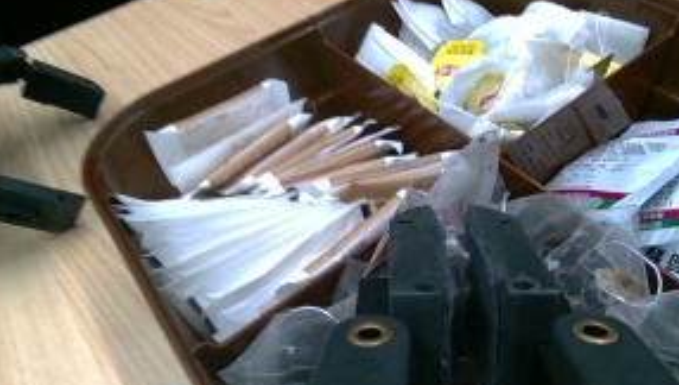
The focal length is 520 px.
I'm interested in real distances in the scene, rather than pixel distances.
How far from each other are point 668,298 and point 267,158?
16.8 centimetres

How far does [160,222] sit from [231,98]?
80mm

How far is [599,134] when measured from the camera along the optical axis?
0.765 ft

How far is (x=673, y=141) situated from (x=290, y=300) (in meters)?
0.159

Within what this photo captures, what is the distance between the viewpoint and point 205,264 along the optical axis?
0.593ft

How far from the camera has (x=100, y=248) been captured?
0.269 metres

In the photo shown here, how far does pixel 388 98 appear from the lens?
23.5 centimetres

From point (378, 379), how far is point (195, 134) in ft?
0.650

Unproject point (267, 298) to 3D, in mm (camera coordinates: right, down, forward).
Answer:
(-23, 34, 170)

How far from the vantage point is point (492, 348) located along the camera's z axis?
0.076m

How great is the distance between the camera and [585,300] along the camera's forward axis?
0.471ft

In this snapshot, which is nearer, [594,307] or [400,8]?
[594,307]

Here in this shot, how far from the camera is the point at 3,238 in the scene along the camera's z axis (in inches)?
11.28

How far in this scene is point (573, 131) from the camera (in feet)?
0.713

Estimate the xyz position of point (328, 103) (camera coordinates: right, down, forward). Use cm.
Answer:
(-0.5, -4.7, 27.9)

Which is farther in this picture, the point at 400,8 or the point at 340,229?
the point at 400,8

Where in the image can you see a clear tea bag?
(566,243)
